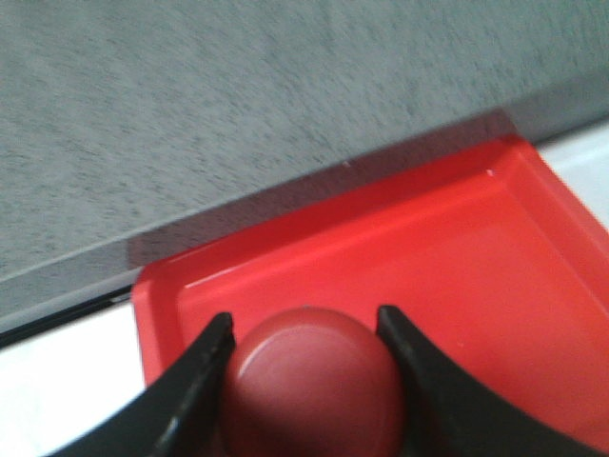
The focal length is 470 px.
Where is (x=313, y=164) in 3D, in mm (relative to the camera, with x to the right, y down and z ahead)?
(8, -36, 314)

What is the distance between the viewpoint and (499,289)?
34.0cm

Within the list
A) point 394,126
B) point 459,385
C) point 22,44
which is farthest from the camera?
point 22,44

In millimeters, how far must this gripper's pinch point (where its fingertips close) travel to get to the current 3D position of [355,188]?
236

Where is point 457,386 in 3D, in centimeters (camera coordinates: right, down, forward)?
(2.5, 2.8, 7.7)

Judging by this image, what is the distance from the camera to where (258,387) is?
0.287ft

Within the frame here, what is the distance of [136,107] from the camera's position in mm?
368

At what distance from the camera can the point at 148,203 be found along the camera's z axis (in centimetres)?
31.5

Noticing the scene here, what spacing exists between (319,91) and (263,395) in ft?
0.962

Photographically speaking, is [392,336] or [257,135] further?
[257,135]

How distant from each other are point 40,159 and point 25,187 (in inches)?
0.99

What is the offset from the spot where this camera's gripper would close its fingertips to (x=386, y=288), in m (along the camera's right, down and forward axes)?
(0.061, 0.021, 0.237)

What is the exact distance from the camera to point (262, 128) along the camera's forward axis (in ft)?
1.110

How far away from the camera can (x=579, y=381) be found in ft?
0.985

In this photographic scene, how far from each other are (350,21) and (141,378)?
32.7cm

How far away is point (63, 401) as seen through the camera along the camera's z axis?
0.349 m

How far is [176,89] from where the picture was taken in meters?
0.373

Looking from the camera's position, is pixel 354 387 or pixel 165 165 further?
pixel 165 165

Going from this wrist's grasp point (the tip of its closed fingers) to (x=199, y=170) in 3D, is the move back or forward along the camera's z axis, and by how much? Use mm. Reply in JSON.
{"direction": "forward", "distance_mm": 207}

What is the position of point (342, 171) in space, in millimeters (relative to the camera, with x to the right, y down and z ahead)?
(28, -31, 320)

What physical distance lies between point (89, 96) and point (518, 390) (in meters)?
0.382

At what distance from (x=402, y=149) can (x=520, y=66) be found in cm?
10.7

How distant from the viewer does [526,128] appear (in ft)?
1.181

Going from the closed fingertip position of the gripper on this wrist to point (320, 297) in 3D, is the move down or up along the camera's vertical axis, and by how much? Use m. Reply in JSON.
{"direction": "down", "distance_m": 0.029}

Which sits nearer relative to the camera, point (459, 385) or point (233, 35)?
point (459, 385)

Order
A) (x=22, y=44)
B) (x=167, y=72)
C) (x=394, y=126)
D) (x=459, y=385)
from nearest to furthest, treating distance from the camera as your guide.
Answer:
(x=459, y=385) → (x=394, y=126) → (x=167, y=72) → (x=22, y=44)

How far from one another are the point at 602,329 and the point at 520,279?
58mm
